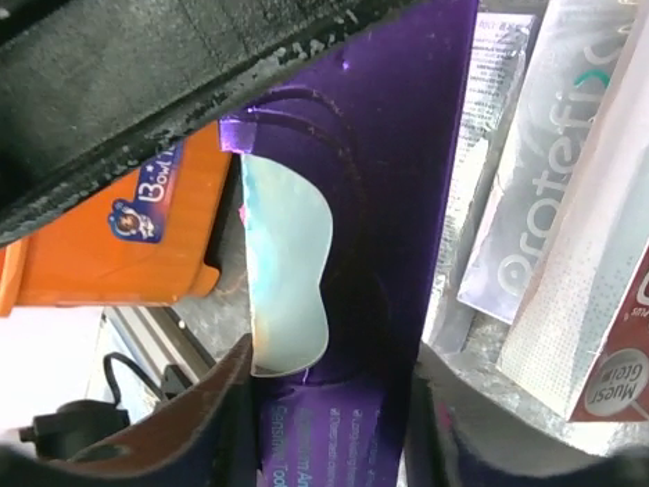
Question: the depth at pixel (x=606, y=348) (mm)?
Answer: Roughly 183 millimetres

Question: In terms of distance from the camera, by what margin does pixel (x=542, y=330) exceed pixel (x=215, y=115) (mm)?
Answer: Roughly 113 millimetres

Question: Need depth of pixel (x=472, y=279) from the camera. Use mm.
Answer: Roughly 250 millimetres

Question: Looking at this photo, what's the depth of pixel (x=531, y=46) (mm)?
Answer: Roughly 241 millimetres

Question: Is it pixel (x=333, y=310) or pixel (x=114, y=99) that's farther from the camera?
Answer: Pixel (x=333, y=310)

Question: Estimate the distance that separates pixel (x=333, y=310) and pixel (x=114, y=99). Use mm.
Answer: Roughly 54 millimetres

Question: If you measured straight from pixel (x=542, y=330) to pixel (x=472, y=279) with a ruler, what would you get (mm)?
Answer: Roughly 54 millimetres

